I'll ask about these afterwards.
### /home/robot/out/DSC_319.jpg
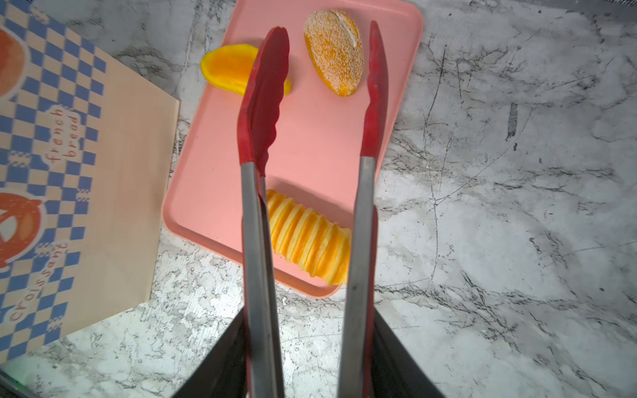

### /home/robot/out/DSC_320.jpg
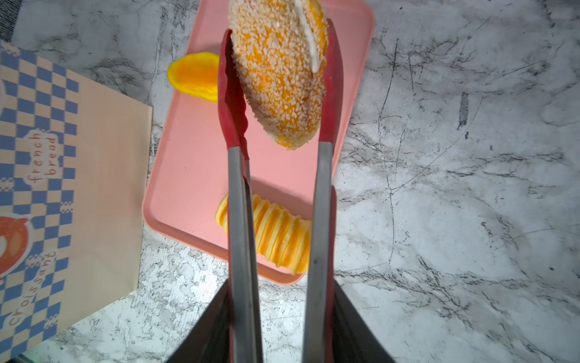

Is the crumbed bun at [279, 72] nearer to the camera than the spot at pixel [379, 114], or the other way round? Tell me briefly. Pretty sure it's the crumbed bun at [279, 72].
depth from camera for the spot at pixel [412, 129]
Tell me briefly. It's about 27.0 cm away.
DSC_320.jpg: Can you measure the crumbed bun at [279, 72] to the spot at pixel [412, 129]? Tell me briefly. About 24.4 cm, straight-line.
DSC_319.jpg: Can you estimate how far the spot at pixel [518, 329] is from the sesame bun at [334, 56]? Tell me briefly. Just about 36.3 cm.
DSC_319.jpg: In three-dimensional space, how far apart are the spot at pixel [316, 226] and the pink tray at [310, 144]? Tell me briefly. Around 11.0 cm, point to point.
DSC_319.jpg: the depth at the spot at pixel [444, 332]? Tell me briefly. 26.3 cm from the camera.
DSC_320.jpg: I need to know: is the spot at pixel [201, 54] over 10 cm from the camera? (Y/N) Y
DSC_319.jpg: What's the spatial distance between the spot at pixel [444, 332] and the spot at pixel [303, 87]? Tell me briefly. Roughly 34.2 cm in a straight line.
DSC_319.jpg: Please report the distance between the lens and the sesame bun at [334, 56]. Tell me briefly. It's roughly 26.3 cm from the lens.
